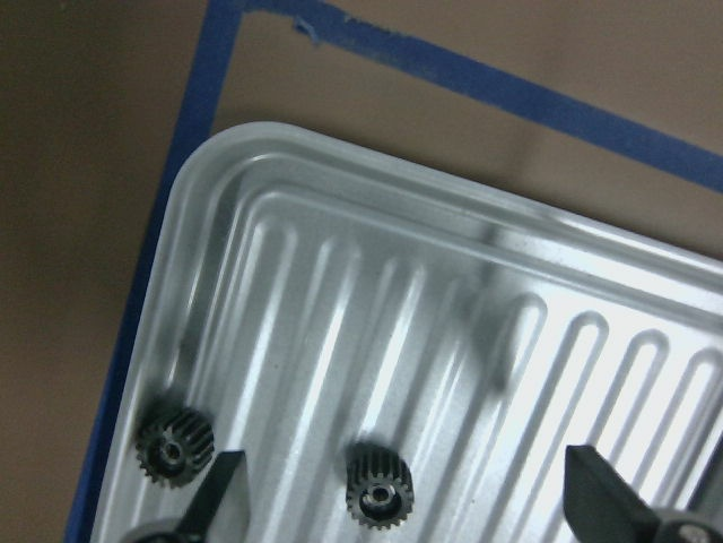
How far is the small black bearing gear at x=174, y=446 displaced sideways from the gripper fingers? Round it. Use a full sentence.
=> The side-to-side move that centers the gripper on the small black bearing gear at x=174, y=446 is 7 centimetres to the left.
